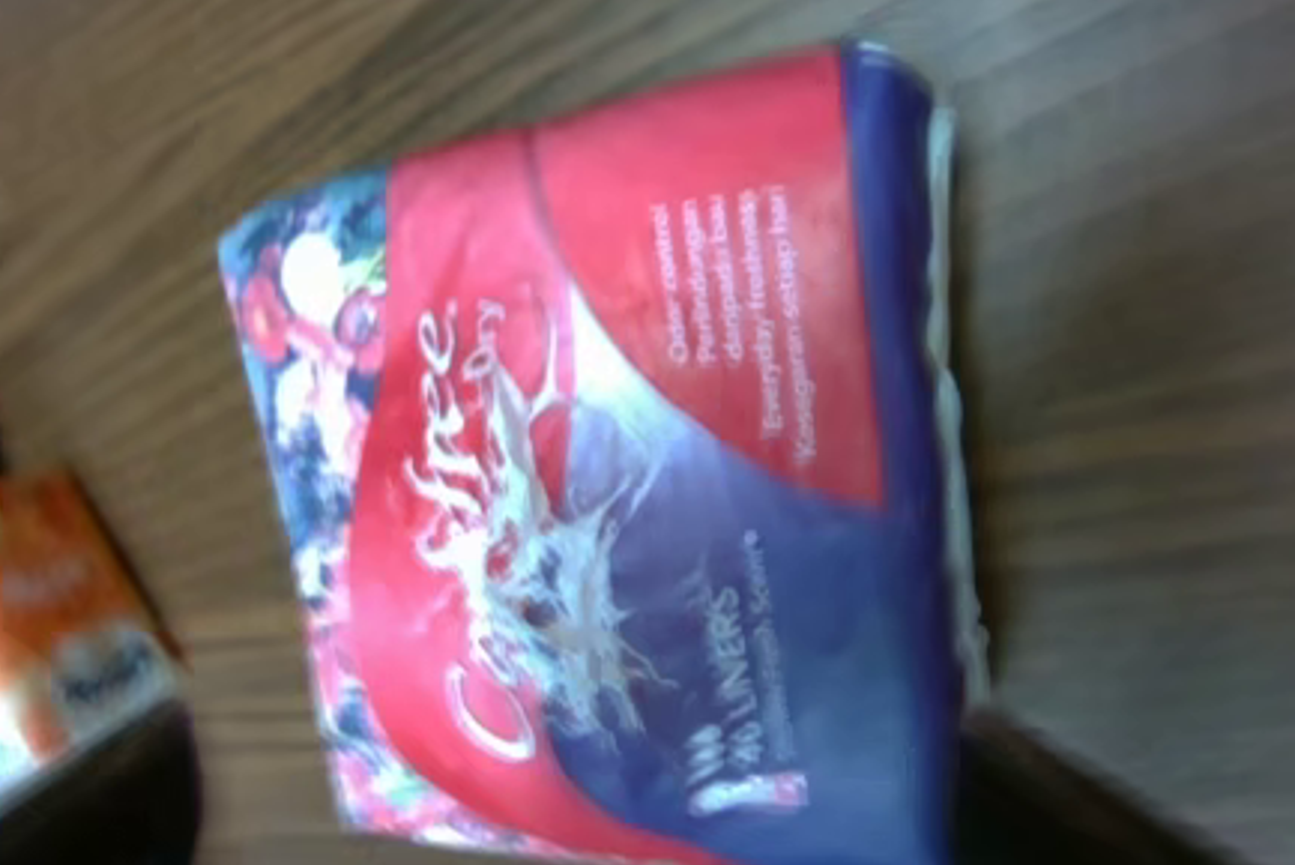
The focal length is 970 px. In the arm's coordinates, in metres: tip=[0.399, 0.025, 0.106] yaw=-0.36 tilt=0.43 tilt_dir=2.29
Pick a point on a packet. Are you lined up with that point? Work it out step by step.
Packet: at (593, 318)
Spot straight below the gripper: (713, 549)
Offset right in the image ≈ -0.020 m
Offset up in the image ≈ 0.034 m
Image right, in the arm's axes = (cos(yaw), sin(yaw)) = (cos(-0.36), sin(-0.36)) = (0.936, -0.352)
Image up, in the arm's axes = (-sin(yaw), cos(yaw)) = (0.352, 0.936)
Move = offset right × image right + offset up × image up = -0.020 × (0.936, -0.352) + 0.034 × (0.352, 0.936) = (-0.007, 0.039) m
New position = tip + move = (0.399, 0.025) + (-0.007, 0.039) = (0.392, 0.064) m
Length of the move = √((-0.007)² + 0.039²) = 0.040 m
Lined up (within 0.02 m)? 0.040 ≥ 0.02, so no
